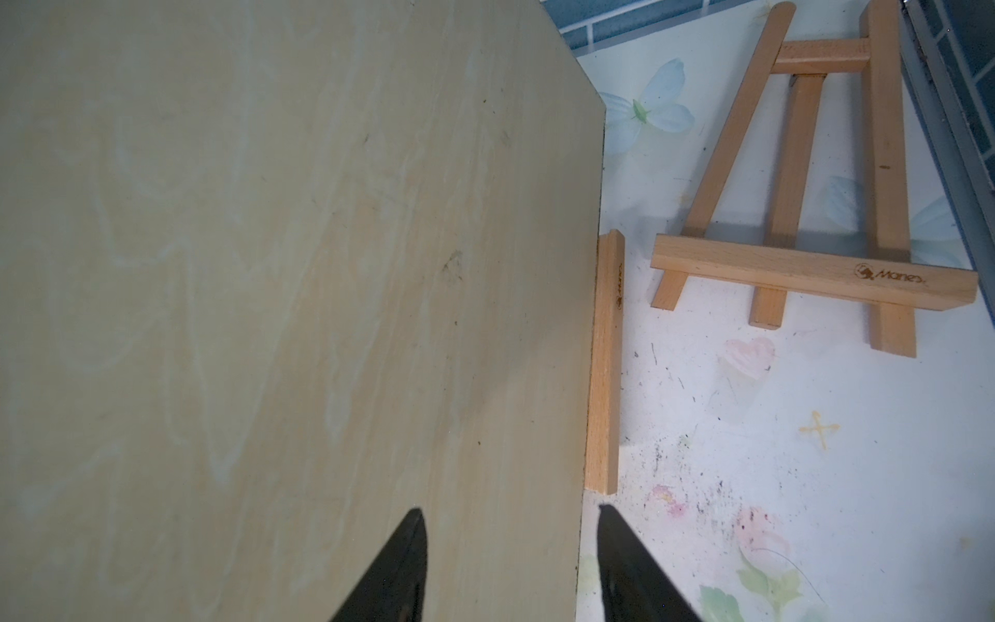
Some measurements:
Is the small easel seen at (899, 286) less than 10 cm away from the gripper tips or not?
No
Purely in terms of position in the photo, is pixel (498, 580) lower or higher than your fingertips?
Lower
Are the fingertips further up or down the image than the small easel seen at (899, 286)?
Down
